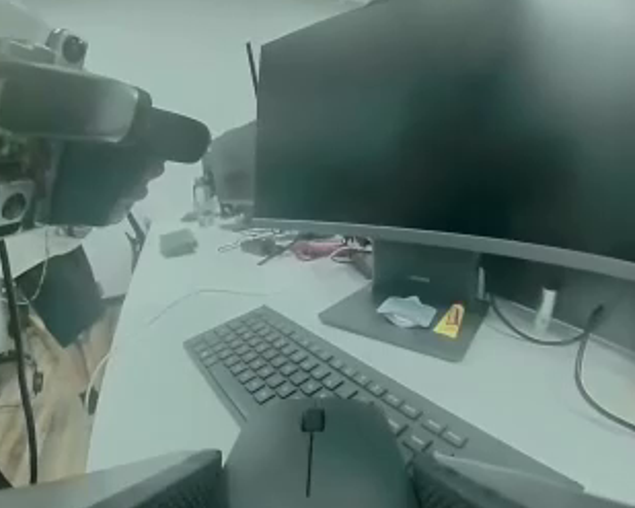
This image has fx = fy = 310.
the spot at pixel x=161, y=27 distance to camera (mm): 2362
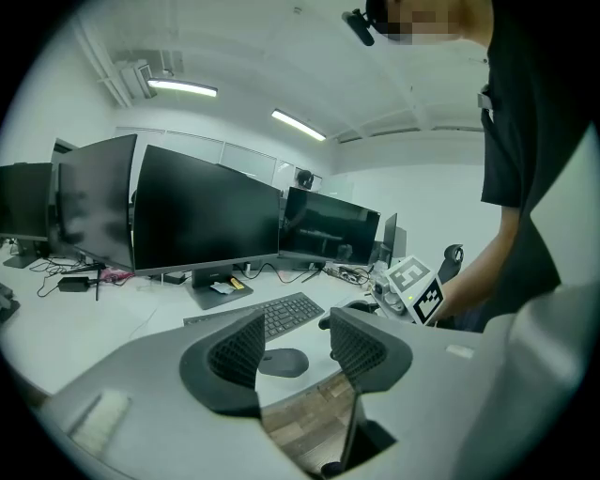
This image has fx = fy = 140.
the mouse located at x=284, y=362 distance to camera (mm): 255
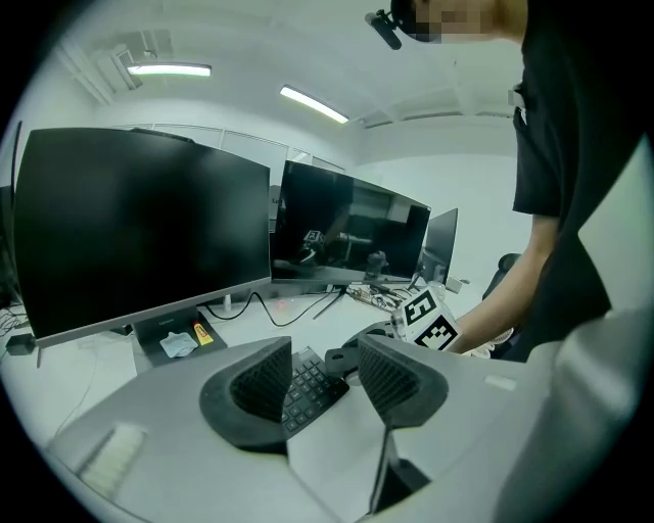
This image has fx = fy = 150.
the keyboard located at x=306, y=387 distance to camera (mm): 239
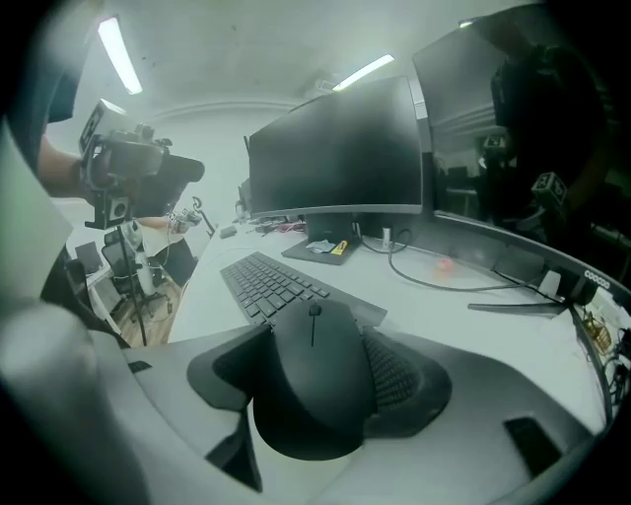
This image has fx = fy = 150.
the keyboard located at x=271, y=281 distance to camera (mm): 288
